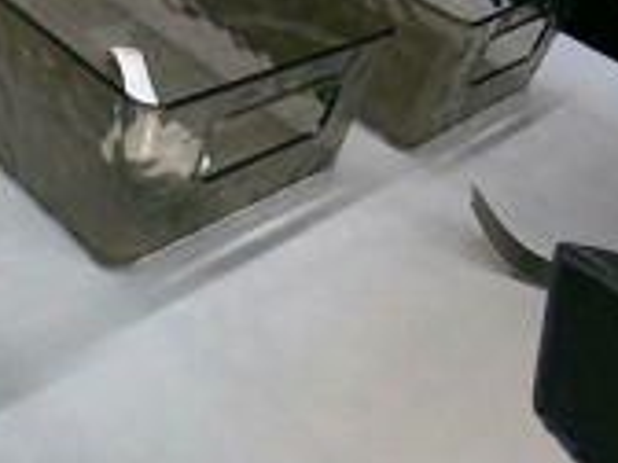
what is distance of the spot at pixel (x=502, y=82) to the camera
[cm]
approximately 48.8 cm
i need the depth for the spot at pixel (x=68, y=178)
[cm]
approximately 29.5 cm
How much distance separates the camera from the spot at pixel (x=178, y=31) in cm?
approximately 44.2 cm
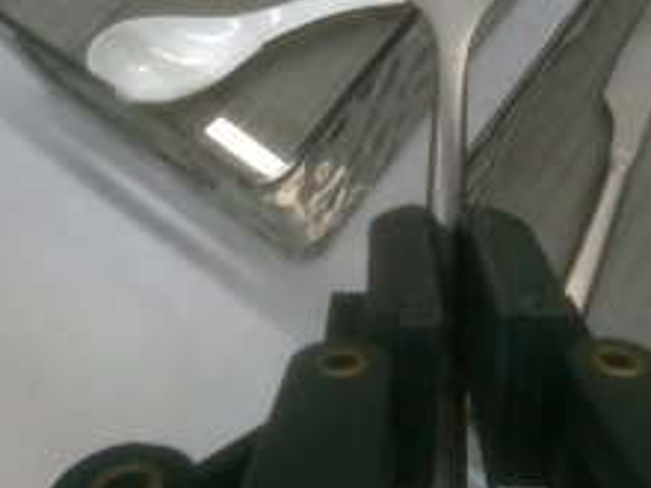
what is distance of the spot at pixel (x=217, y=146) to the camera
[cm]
approximately 26.8 cm
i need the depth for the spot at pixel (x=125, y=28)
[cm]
approximately 26.6 cm
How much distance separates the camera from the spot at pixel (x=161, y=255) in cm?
approximately 25.8 cm
